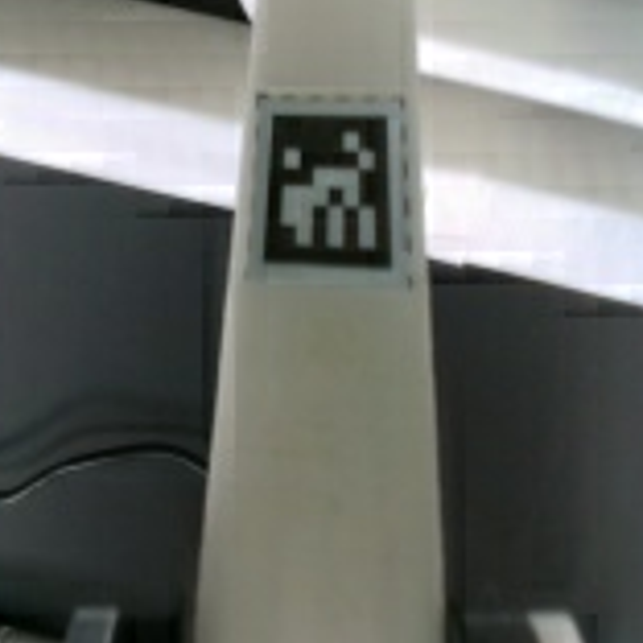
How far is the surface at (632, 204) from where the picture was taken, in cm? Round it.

The camera is 20 cm from the surface at (632, 204).

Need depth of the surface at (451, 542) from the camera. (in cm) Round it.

The camera is 33 cm from the surface at (451, 542).

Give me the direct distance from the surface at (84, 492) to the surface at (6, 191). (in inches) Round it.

About 5 in, straight-line.

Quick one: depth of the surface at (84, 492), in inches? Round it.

Around 13 in.

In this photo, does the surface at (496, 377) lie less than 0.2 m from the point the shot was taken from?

No

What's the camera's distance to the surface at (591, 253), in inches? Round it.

I'd estimate 8 in.

